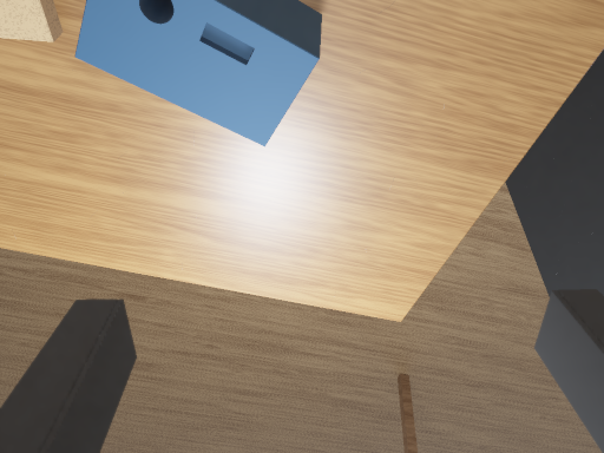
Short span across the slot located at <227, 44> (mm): 12mm
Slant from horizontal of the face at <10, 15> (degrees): 0 degrees
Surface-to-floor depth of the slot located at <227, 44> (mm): 6mm
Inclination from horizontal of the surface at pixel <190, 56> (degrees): 0 degrees
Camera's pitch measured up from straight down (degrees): 46 degrees
